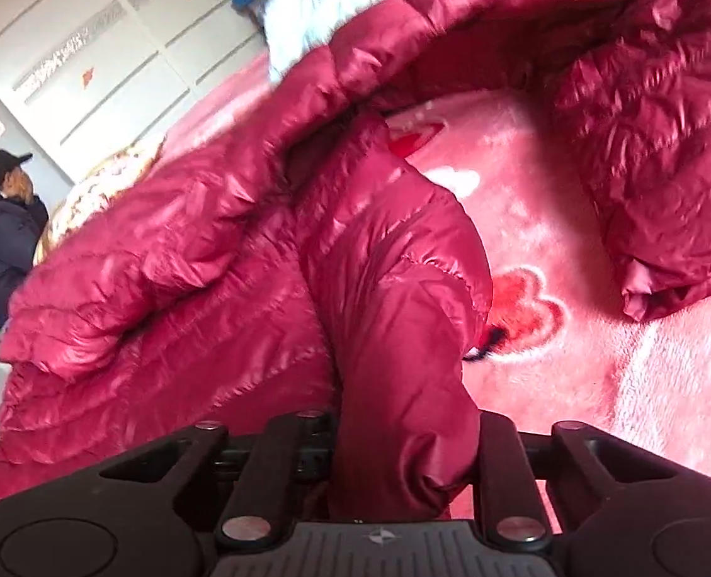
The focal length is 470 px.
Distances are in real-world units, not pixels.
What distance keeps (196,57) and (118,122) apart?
1.854 ft

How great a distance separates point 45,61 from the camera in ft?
5.762

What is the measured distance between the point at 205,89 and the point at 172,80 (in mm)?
203

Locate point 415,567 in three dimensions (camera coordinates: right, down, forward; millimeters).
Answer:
(7, 35, 51)

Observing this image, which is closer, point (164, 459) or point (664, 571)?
point (664, 571)

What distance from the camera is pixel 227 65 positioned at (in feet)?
7.767

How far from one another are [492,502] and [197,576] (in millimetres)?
44

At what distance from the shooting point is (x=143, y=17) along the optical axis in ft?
6.603

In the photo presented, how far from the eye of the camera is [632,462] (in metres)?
0.071

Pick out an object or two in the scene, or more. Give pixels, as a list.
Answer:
- sleeve (708, 151)
- jacket (394, 284)

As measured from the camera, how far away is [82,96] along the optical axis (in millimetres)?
1928

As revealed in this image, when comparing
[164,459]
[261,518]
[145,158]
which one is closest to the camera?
[261,518]

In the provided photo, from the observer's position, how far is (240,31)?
93.38 inches

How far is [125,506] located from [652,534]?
0.248ft

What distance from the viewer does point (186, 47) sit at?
220.0 centimetres

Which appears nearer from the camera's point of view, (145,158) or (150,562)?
(150,562)

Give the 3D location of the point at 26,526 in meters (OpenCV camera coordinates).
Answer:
(-0.049, 0.034, 0.049)

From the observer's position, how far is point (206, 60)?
7.510ft
